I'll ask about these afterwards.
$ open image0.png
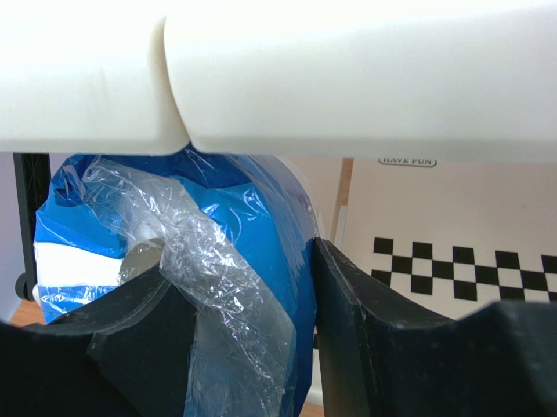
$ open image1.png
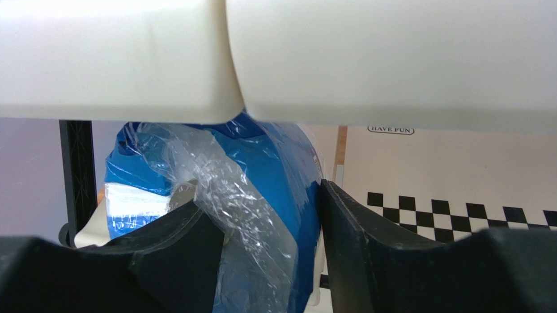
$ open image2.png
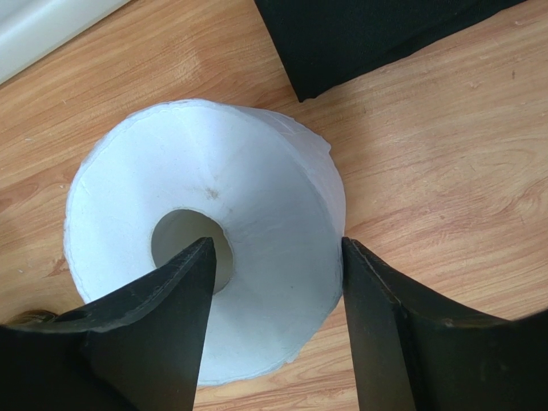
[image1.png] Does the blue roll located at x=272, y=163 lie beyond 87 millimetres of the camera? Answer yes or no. Yes.
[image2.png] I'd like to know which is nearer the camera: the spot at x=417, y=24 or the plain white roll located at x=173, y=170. The plain white roll located at x=173, y=170.
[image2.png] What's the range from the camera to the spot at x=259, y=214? 131 millimetres.
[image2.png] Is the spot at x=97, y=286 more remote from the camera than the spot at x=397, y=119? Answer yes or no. No.
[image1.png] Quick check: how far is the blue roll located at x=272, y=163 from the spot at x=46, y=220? 617 millimetres.
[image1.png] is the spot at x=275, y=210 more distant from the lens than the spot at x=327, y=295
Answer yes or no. No.
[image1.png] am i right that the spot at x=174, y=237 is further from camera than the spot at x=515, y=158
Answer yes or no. No.
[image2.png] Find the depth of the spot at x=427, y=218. 217 millimetres.
